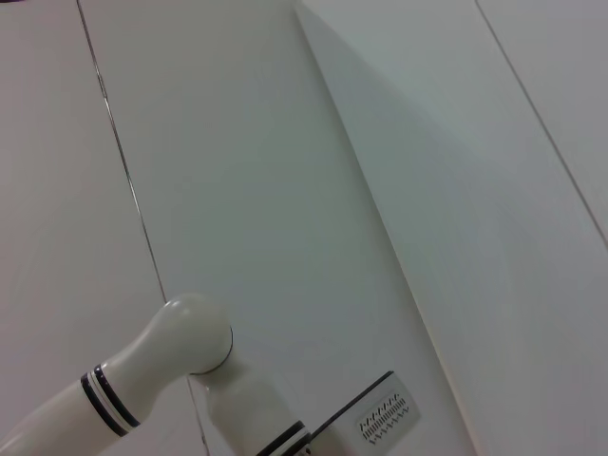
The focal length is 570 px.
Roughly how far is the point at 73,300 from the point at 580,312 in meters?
0.666

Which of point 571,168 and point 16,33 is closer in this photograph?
point 571,168

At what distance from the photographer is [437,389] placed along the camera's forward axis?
89.2 cm

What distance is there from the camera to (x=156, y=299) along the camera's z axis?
0.852 meters

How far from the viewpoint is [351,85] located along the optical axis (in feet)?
3.121

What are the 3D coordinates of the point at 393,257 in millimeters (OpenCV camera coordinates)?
(136, 47, 941)

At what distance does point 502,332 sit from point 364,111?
1.318 ft

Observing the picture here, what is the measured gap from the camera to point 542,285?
69.0cm

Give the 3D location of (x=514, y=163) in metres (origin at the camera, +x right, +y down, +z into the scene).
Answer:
(0.242, -0.078, 0.688)

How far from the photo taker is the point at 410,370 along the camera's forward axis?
891mm

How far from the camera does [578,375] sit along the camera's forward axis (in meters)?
0.672

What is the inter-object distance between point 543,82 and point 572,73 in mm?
37

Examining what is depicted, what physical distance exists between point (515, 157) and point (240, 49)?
54.0cm

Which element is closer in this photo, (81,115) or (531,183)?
(531,183)

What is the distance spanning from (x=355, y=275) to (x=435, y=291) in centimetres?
13.0

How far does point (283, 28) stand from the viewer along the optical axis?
104.5 centimetres

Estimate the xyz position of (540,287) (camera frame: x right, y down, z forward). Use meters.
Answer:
(0.275, 0.070, 0.695)

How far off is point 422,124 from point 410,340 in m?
0.335

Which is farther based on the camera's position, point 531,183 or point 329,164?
point 329,164

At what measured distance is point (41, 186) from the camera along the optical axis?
0.865 m

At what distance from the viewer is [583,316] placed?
0.650 m
